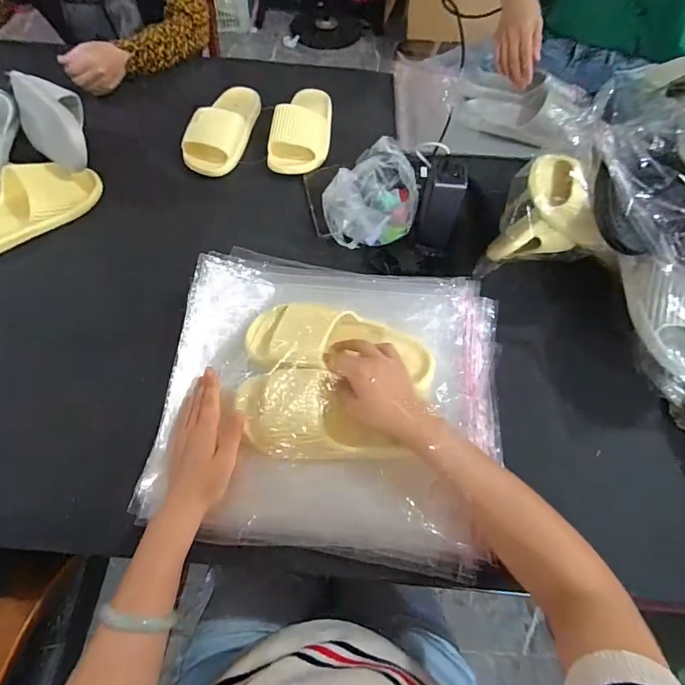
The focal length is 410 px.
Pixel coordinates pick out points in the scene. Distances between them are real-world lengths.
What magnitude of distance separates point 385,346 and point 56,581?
552mm

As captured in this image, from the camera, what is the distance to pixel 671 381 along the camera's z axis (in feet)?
1.509

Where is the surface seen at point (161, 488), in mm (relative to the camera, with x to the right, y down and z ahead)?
(-203, 165, 460)

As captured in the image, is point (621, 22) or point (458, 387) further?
point (621, 22)

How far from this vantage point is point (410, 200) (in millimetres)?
640

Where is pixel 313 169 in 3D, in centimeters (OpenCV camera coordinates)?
(-5.3, -31.2, 73.9)

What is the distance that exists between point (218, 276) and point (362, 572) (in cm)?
40.7

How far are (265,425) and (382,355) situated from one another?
0.520 ft

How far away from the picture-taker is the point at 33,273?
2.353 feet

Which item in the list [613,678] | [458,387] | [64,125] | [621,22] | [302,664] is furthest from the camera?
[621,22]

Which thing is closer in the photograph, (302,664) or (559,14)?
(302,664)

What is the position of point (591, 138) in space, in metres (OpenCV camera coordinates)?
(0.317, -0.260, 0.519)

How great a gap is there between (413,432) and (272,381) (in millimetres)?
175

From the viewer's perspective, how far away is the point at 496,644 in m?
1.053

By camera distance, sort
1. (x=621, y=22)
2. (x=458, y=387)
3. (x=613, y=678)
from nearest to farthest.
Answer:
(x=613, y=678) < (x=458, y=387) < (x=621, y=22)

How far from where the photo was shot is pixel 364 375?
1.469ft

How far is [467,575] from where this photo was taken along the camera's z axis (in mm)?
426

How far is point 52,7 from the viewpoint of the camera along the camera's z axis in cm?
103.1

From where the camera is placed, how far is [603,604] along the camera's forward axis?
1.092ft

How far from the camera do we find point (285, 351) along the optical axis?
1.631 feet

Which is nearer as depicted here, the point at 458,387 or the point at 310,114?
the point at 458,387

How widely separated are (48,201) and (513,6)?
852 mm

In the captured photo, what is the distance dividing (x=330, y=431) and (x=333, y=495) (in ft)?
0.237
